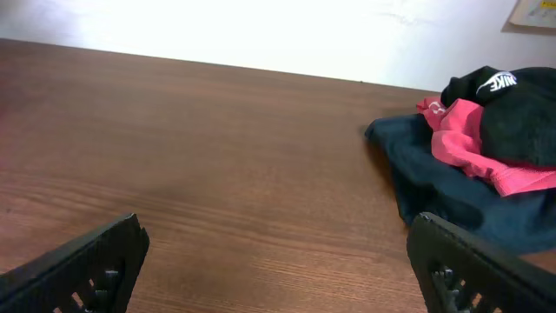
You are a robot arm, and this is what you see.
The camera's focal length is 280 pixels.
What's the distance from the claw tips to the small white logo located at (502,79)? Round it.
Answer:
14in
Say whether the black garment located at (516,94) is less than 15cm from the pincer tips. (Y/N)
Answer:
N
